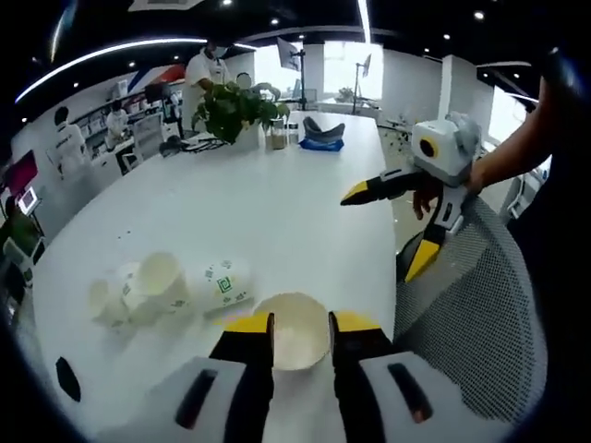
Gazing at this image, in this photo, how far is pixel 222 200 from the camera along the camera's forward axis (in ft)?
1.52

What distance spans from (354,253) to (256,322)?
10.45 inches

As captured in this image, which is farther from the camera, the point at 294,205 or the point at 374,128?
the point at 374,128

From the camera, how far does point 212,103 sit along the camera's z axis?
565 millimetres

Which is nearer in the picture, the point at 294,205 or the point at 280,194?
the point at 294,205

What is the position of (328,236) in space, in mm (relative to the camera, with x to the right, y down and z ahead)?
(54, 29, 365)

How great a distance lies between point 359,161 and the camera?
656mm

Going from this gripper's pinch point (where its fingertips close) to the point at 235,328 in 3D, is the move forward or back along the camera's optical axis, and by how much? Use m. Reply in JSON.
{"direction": "back", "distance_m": 0.038}

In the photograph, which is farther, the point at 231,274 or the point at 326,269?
the point at 326,269

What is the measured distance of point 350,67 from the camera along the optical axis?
393.9 cm

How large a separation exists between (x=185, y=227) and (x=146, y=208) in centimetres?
21.9

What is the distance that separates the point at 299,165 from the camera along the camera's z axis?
2.047 ft

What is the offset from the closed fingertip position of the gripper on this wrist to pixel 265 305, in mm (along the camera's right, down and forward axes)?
(-28, 27, 40)

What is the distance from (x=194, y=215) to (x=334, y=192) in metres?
0.35

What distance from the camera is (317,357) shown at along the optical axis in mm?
130

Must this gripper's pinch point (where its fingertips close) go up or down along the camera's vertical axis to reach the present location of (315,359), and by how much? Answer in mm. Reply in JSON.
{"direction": "down", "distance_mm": 61}

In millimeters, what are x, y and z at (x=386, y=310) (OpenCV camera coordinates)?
(125, 129, 241)

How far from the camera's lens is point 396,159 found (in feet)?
9.49

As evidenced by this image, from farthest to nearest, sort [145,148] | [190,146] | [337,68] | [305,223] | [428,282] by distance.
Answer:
[337,68] > [145,148] > [190,146] > [305,223] > [428,282]

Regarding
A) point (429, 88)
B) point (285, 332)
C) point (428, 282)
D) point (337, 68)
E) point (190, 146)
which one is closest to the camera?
point (285, 332)

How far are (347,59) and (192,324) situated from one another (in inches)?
234.14

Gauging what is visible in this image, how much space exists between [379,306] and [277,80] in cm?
581.8

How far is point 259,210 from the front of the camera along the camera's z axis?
1.410 ft

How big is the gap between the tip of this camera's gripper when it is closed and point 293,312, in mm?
54

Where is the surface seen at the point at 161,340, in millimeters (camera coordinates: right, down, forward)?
(-201, 173, 191)

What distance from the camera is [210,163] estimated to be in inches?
26.55

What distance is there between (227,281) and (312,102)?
4.09 meters
